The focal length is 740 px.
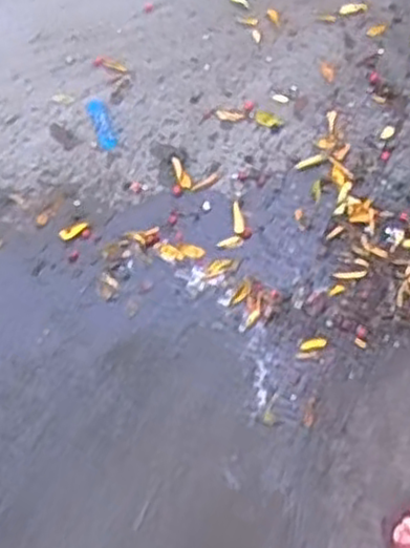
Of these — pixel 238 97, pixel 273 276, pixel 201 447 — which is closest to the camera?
pixel 201 447

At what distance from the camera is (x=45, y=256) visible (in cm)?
117.8

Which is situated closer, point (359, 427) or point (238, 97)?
point (359, 427)

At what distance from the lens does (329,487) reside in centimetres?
109.1

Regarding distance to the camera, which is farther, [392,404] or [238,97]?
[238,97]

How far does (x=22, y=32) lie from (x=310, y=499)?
3.085 feet

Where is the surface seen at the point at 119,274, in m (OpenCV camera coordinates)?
(-0.138, 0.001, 1.178)

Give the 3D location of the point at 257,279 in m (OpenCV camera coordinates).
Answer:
(0.084, 0.009, 1.209)

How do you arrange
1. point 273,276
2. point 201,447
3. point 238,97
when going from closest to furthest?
point 201,447
point 273,276
point 238,97

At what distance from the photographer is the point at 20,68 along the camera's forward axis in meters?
1.304

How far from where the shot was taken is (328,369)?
1.166m

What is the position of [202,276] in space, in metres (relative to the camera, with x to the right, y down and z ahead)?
(-0.004, 0.004, 1.199)

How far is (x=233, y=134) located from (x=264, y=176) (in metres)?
0.098

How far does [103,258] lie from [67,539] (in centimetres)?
42.8

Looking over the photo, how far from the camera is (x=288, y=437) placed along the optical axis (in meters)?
1.112

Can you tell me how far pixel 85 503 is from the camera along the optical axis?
103.2cm

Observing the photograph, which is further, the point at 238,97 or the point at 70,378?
the point at 238,97

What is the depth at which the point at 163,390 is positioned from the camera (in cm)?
111.1

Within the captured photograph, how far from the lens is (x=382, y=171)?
1336mm

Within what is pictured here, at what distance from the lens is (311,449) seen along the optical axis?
3.632 ft

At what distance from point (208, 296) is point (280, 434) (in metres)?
0.238

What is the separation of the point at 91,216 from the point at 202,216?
186 mm

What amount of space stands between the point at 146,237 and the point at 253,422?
34.0 cm
